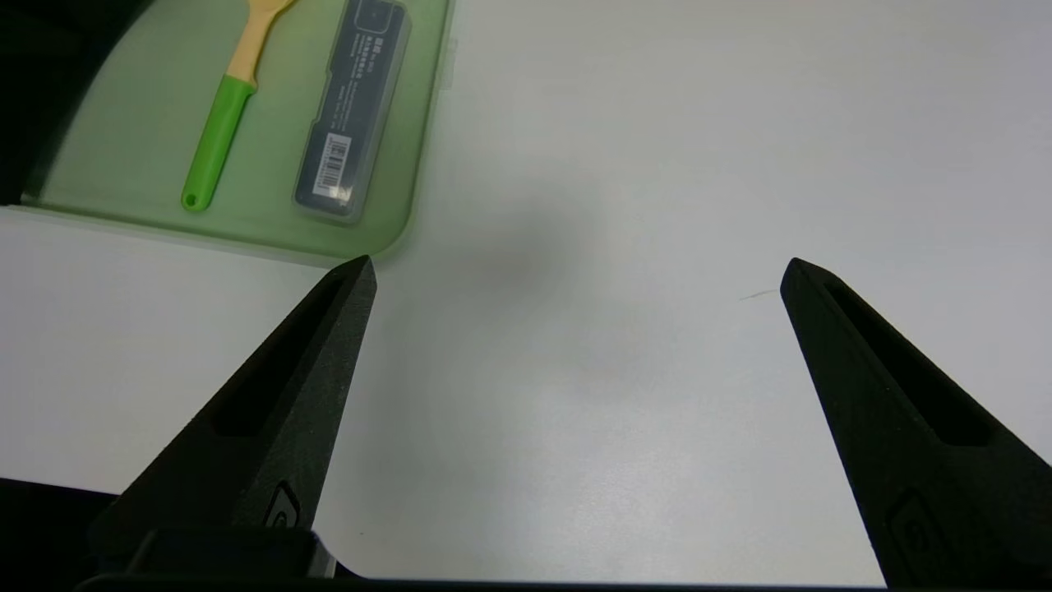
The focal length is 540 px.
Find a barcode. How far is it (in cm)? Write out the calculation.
Location: (338, 142)
Endpoints: (330, 196), (341, 136)
Size in pixels = sqrt((341 - 330)**2 + (196 - 136)**2) = 61 px
True size ~ 3.3 cm
Depth = focal length * true size / size in pixels = 540 * 3.3 / 61 = 29.2 cm
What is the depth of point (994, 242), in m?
0.310
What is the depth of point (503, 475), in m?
0.292
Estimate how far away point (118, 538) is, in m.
0.058
